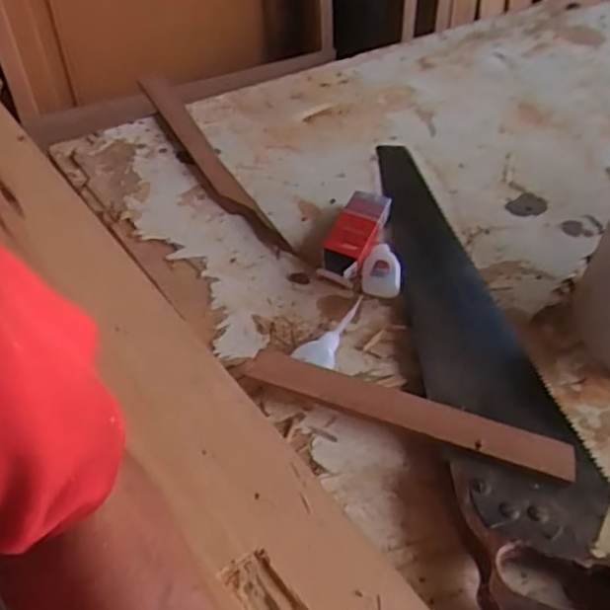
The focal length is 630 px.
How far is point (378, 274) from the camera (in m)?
0.597
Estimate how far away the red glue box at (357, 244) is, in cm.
62.6
